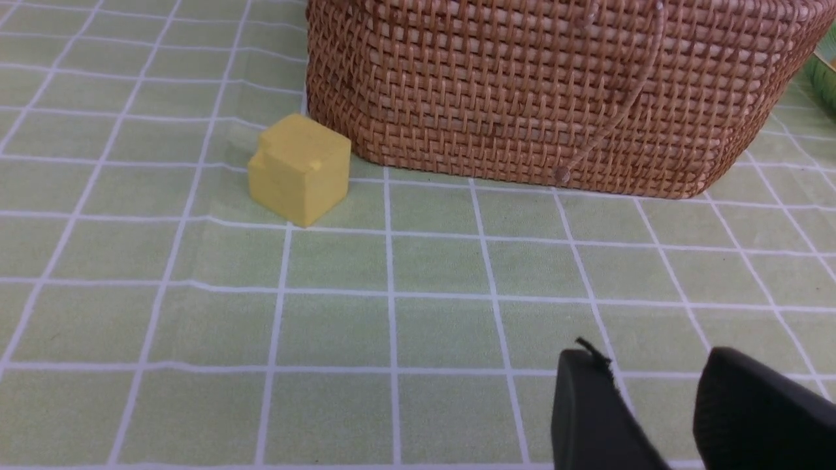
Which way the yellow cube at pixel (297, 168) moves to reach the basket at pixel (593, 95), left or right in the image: right.
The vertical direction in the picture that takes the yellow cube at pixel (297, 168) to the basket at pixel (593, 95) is up.
